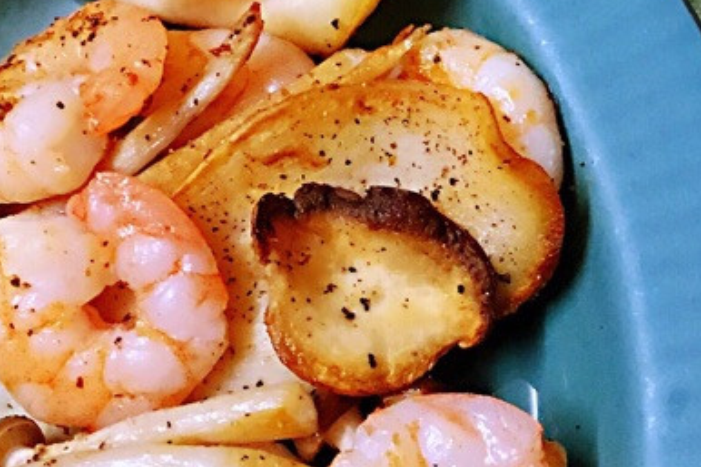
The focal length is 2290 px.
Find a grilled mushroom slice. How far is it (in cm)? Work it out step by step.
Position in the image: (369, 286)
Endpoints: (256, 249), (491, 326)
Size in the image = sqrt((491 - 256)**2 + (326 - 249)**2) = 247 px
True size ~ 3.6 cm
Depth = focal length * true size / size in the image = 2290 * 3.6 / 247 = 33.4 cm
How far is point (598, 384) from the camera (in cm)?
33.5
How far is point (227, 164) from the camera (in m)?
0.351
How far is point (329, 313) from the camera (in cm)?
33.5
